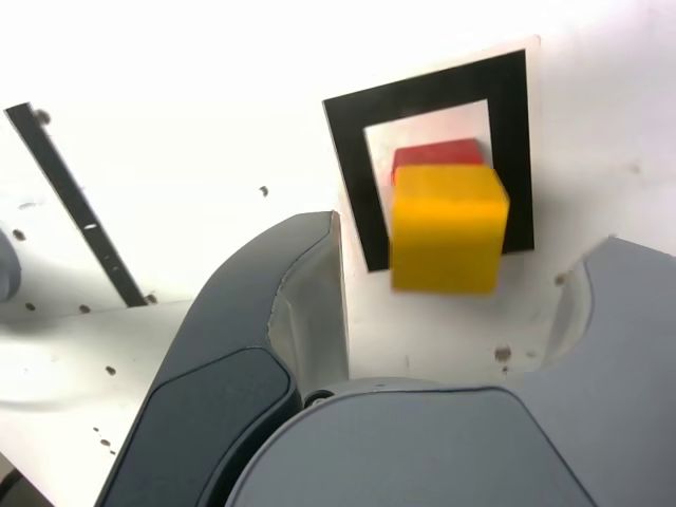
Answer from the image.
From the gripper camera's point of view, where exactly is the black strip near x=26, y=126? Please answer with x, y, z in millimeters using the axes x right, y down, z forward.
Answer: -187, -78, 249
